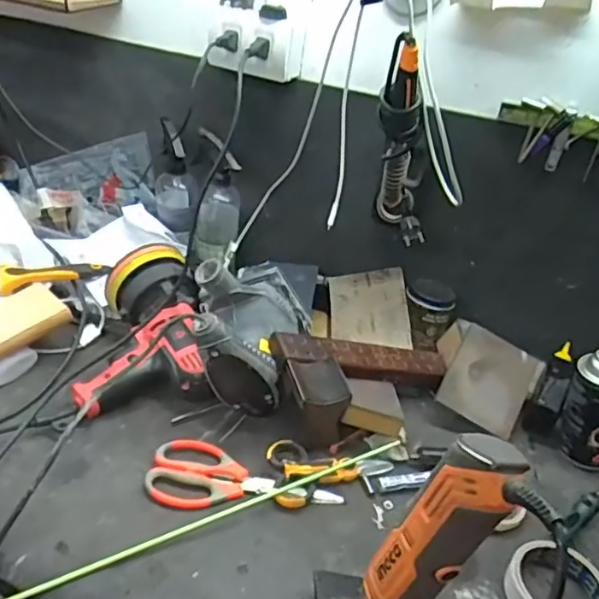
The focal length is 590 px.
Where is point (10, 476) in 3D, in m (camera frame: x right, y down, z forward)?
(-0.293, 0.179, 0.598)

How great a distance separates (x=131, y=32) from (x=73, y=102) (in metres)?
0.19

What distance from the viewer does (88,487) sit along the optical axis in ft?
2.02

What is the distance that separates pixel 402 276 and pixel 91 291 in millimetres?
452

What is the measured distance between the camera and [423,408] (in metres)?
0.77

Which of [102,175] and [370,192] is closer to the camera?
[370,192]

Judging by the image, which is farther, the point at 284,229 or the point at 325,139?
the point at 284,229

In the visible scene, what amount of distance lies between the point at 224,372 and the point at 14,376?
272mm

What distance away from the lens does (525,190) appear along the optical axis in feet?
2.60

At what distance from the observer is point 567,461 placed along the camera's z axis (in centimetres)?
70.4

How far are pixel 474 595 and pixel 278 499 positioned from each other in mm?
207

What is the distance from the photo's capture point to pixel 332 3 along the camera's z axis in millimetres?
776

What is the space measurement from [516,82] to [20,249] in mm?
717

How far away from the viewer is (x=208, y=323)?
25.40 inches

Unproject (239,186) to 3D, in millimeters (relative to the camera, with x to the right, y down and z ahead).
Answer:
(-92, -173, 904)

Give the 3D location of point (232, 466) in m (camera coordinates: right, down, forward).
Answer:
(-0.073, 0.183, 0.647)

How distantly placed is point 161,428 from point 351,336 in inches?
12.48

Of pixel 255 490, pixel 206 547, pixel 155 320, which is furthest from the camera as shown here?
pixel 155 320

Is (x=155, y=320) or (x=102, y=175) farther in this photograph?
(x=102, y=175)

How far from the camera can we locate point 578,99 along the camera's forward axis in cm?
73.4

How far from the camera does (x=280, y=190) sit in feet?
2.96

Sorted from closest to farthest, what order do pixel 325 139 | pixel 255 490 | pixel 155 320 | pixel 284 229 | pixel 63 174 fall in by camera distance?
1. pixel 255 490
2. pixel 155 320
3. pixel 325 139
4. pixel 284 229
5. pixel 63 174

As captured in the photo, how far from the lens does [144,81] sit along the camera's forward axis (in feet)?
2.99
